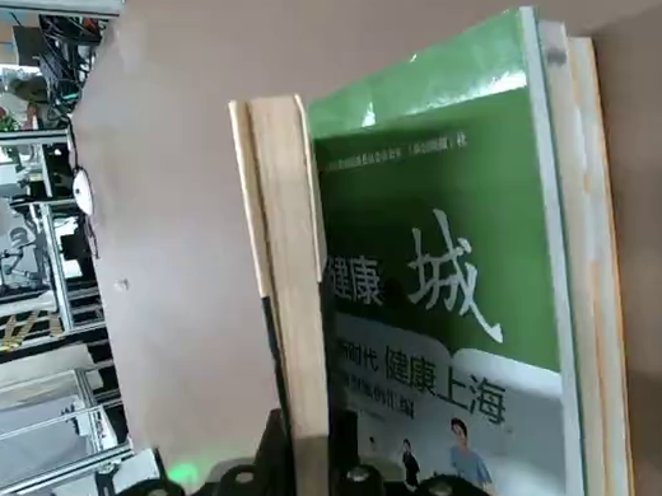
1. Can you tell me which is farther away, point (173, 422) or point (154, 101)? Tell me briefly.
Point (173, 422), by depth.
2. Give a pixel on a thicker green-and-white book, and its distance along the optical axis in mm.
(444, 331), 201 mm
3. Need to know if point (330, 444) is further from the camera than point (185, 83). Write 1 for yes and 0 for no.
0
